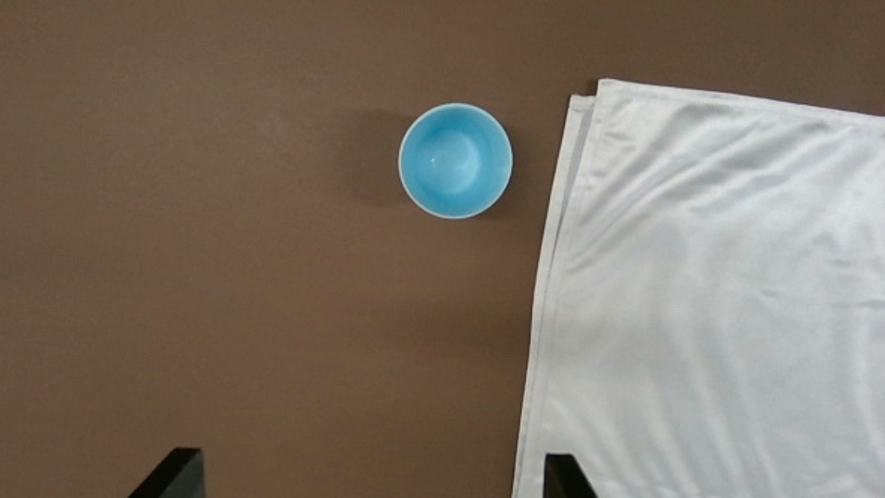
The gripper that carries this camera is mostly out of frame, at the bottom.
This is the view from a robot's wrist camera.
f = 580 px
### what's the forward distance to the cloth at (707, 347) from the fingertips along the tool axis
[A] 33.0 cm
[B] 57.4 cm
[A] 33.0 cm

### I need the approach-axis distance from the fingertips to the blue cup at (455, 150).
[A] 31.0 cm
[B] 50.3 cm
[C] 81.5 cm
[A] 31.0 cm

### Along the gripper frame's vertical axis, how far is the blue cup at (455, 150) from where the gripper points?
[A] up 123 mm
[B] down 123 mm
[A] up 123 mm

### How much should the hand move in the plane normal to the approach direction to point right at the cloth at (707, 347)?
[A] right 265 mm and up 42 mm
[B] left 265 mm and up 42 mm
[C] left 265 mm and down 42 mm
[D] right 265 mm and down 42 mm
[D] right 265 mm and down 42 mm

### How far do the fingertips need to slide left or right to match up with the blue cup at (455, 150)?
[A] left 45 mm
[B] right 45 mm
[B] right 45 mm

